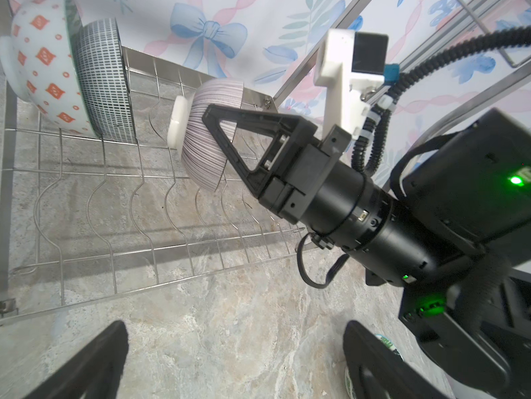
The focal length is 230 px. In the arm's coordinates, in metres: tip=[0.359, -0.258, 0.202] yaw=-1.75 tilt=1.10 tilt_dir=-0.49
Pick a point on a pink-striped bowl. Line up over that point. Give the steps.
Pink-striped bowl: at (203, 136)
Spot straight below the gripper: (143, 344)
Gap right in the picture ≈ -0.008 m (measured parallel to the ground, though from here the point appears right of the landing spot)
Gap up in the picture ≈ 0.144 m
Picture right, in the arm's axes = (cos(yaw), sin(yaw)) = (cos(-1.75), sin(-1.75)) = (-0.178, -0.984)
Picture up, in the arm's axes = (-sin(yaw), cos(yaw)) = (0.984, -0.178)
Move = gap right × picture right + gap up × picture up = -0.008 × (-0.178, -0.984) + 0.144 × (0.984, -0.178) = (0.143, -0.018) m
New position = tip + move = (0.359, -0.258) + (0.143, -0.018) = (0.502, -0.276) m
Length of the move = √(0.143² + (-0.018)²) = 0.144 m
Lined up to begin with (within 0.02 m)? 0.144 ≥ 0.02, so no
